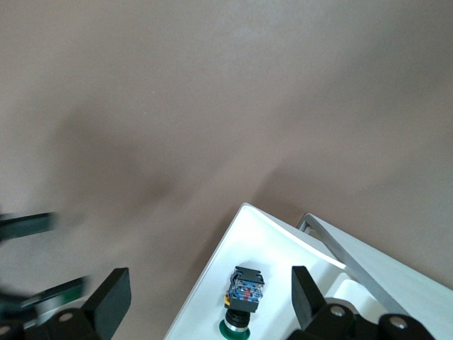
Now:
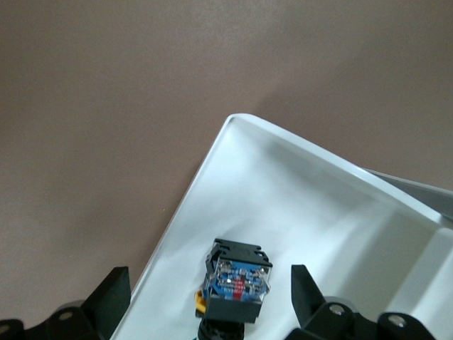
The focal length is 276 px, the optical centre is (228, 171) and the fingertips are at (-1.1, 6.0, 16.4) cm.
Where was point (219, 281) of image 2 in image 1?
[237, 290]
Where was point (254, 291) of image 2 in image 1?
[255, 296]
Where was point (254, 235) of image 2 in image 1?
[256, 265]
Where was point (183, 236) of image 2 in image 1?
[218, 264]
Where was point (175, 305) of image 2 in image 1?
[213, 300]
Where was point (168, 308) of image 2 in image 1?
[209, 302]
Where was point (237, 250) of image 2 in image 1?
[246, 274]
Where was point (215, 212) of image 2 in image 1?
[235, 252]
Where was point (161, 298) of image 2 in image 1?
[203, 295]
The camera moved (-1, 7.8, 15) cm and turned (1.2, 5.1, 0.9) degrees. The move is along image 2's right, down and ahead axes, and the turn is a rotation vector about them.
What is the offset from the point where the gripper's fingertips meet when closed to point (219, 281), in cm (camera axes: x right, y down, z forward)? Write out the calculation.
Match in image 1: (237, 290)
Lens distortion: small
With the camera's turn undone = (237, 290) rotated by (-1.2, -5.1, -0.9) degrees = (214, 297)
Shift in y = 297 - 281 = 16 px
Pixels from centre = 297 - 171 = 126 px
Depth = (focal length * move down - pixels from centre * move ahead) / shift = (276 * 7.8 - 126 * 15) / 16 = (2152.8 - 1890) / 16 = 262.8 / 16 = 16.4 cm
Right of the camera = (x - centre x) * depth / focal length = (219 - 228) * 16.4 / 276 = -0.5 cm
Down from the camera = (y - centre y) * depth / focal length = (281 - 171) * 16.4 / 276 = 6.5 cm
From the fingertips = (right, down, depth) - fingertips = (-0.5, 6.5, 16.4) - (-1.1, 6.0, 16.4) = (0.6, 0.5, 0.0) cm
If I closed now, would that point be between the fingertips? yes
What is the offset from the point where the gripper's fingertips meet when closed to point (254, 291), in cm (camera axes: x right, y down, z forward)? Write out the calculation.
Match in image 1: (255, 296)
Lens distortion: small
With the camera's turn undone = (255, 296) rotated by (-1.2, -5.1, -0.9) degrees = (233, 302)
Shift in x = 233 - 254 = -21 px
Pixels from centre = 233 - 228 = 5 px
Depth = (focal length * move right - pixels from centre * move ahead) / shift = (276 * (-1) - 5 * 15) / (-21) = (-276 - 75) / (-21) = -351 / (-21) = 16.7 cm
Right of the camera = (x - centre x) * depth / focal length = (254 - 228) * 16.7 / 276 = 1.6 cm
Down from the camera = (y - centre y) * depth / focal length = (291 - 171) * 16.7 / 276 = 7.3 cm
From the fingertips = (right, down, depth) - fingertips = (1.6, 7.3, 16.7) - (-1.1, 6.0, 16.4) = (2.7, 1.3, 0.3) cm
If I closed now, would that point be between the fingertips? maybe
